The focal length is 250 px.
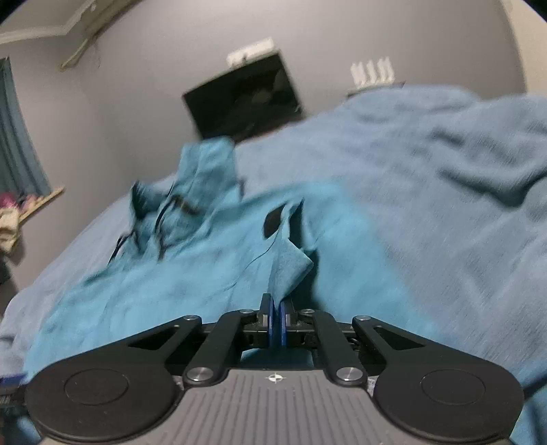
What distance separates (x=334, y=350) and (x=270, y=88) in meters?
2.013

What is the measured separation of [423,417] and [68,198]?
2.631 metres

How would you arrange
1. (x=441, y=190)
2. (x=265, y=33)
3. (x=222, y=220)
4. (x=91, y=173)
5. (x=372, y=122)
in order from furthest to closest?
(x=91, y=173)
(x=265, y=33)
(x=372, y=122)
(x=222, y=220)
(x=441, y=190)

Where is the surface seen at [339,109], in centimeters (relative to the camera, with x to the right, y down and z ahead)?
(25.5, -50.7, 90.6)

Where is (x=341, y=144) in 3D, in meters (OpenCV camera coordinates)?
(0.154, -0.216, 0.562)

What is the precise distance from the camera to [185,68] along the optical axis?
5.897 ft

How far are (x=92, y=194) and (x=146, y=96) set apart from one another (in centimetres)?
109.9

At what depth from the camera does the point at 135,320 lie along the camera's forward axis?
305mm

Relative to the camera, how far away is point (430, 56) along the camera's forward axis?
4.590 ft

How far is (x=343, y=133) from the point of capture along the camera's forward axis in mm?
630

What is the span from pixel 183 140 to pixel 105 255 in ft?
6.253

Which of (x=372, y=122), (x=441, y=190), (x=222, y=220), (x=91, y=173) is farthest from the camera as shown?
(x=91, y=173)

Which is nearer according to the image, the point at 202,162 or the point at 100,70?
the point at 202,162

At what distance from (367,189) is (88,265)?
2.248 ft

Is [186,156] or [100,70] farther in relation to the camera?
[100,70]

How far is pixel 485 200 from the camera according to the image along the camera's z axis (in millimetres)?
216

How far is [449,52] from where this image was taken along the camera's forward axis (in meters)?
1.324

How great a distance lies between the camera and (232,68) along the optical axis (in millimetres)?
1785

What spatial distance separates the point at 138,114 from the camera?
2047 mm

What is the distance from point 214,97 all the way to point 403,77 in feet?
5.040

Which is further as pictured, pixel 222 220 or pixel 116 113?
pixel 116 113

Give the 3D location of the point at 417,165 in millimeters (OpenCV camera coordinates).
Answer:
(216, -108, 336)

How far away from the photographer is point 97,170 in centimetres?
210.2
